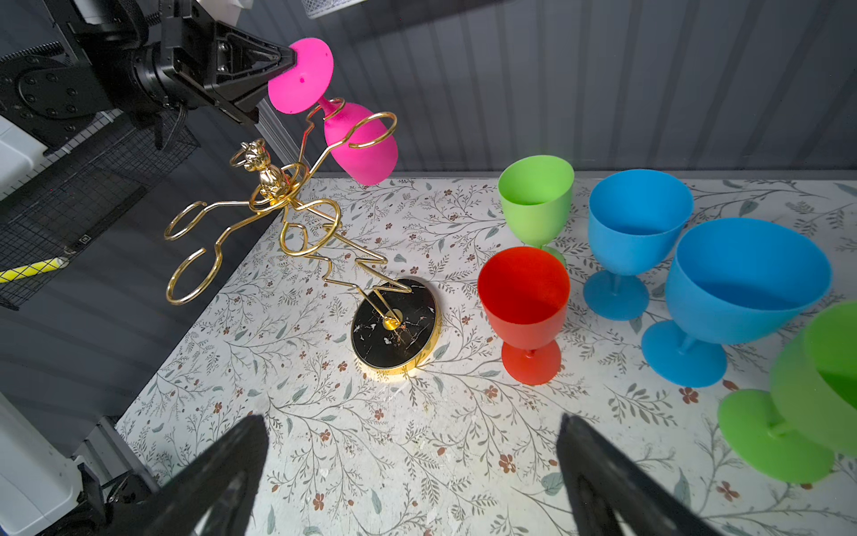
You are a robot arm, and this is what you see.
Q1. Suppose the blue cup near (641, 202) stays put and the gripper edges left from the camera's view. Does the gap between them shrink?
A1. No

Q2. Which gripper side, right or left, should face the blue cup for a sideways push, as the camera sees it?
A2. Right

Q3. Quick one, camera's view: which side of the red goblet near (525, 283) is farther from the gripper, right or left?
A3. Right

